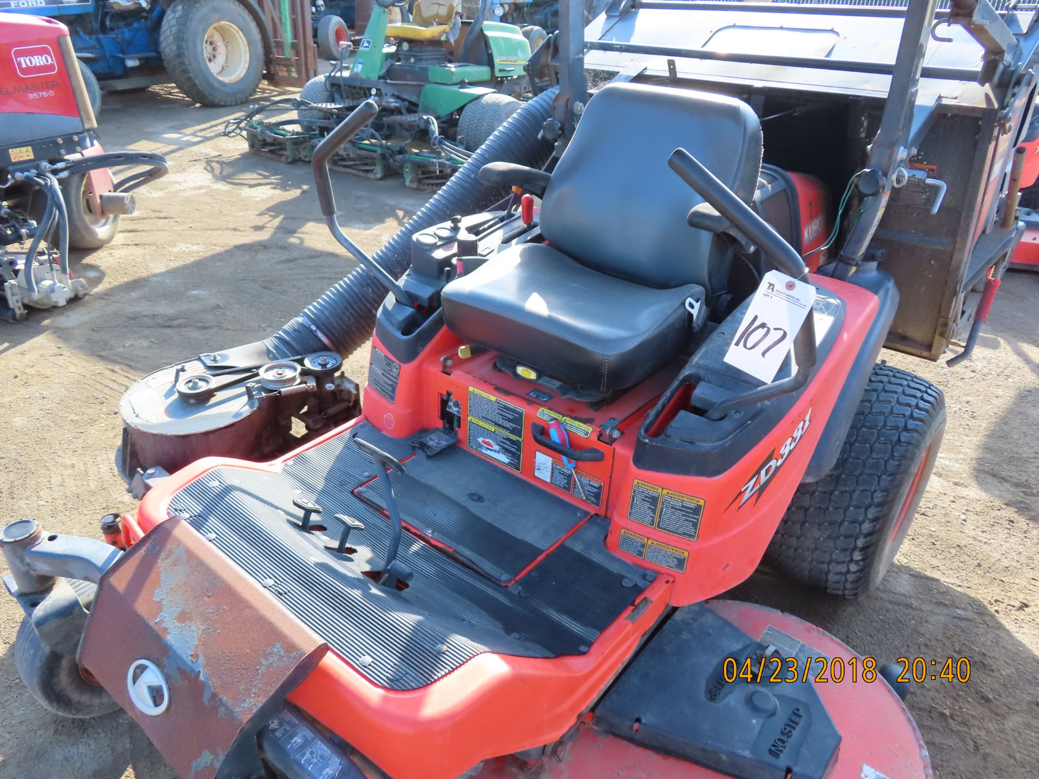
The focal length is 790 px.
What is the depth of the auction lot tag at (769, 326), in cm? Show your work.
Endpoints: (794, 278), (746, 372)
Actual span: about 21.0 cm
Span in the image = sqrt((794 - 746)^2 + (372 - 278)^2) = 106 px
Distance = focal length * actual span / span in the image = 790 * 21.0 / 106 = 156.5 cm
